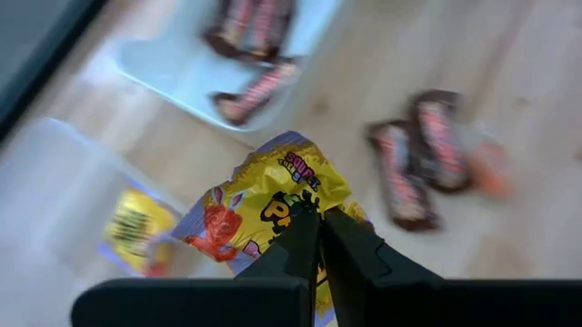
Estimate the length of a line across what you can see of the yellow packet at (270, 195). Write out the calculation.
Real span ≈ 6.1 cm
Opposite edges: (195, 246), (325, 159)
Span in the image = √((325 - 195)² + (246 - 159)²) = 156 px
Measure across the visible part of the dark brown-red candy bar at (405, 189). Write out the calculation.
Real span ≈ 9.5 cm
Opposite edges: (383, 121), (418, 229)
Span in the image = √((418 - 383)² + (229 - 121)²) = 114 px
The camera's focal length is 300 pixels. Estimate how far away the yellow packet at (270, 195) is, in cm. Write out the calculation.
Distance = focal length · real span / span in the image = 300 · 6.1 / 156 = 11.7 cm
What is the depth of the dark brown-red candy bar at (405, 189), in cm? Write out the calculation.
Distance = focal length · real span / span in the image = 300 · 9.5 / 114 = 25.0 cm
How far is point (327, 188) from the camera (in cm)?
10.9
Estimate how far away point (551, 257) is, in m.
0.231
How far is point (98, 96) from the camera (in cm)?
30.9
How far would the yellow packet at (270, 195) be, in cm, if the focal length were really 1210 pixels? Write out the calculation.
Distance = focal length · real span / span in the image = 1210 · 6.1 / 156 = 47.3 cm
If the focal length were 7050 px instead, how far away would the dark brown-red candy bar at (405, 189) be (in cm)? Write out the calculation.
Distance = focal length · real span / span in the image = 7050 · 9.5 / 114 = 587.5 cm
